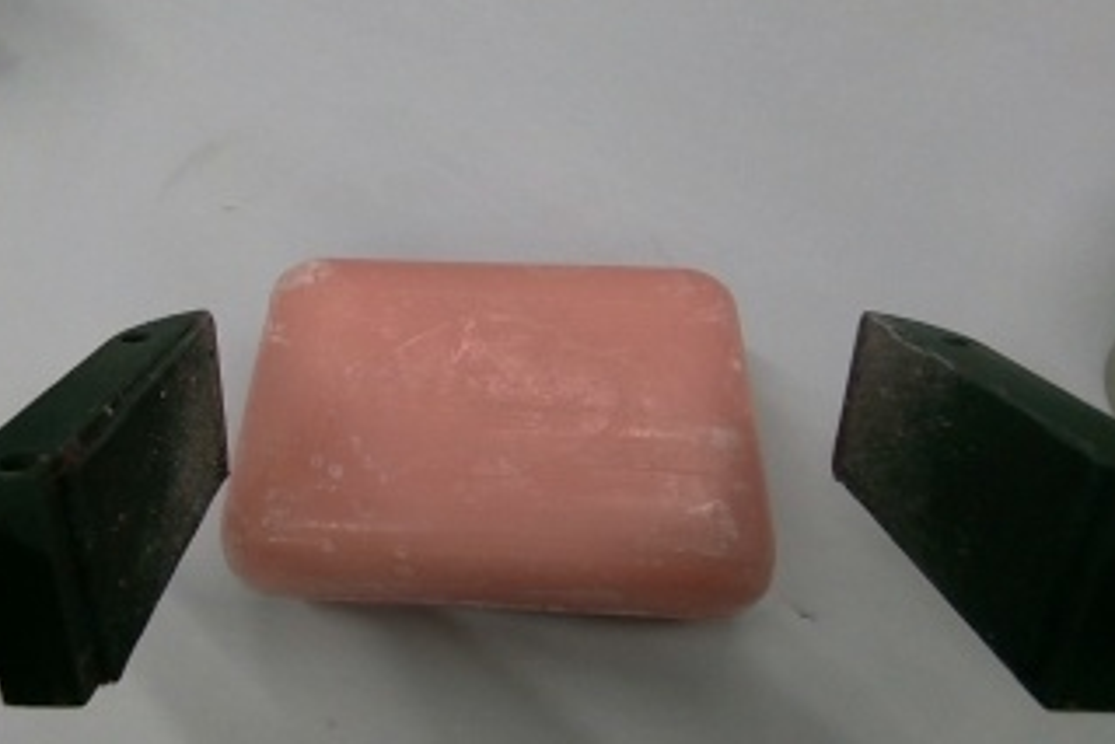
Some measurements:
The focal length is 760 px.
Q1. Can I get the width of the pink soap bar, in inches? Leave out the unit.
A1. 2.0

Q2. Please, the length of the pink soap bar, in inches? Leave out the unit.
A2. 2.9

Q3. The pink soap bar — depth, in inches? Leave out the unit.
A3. 4.2

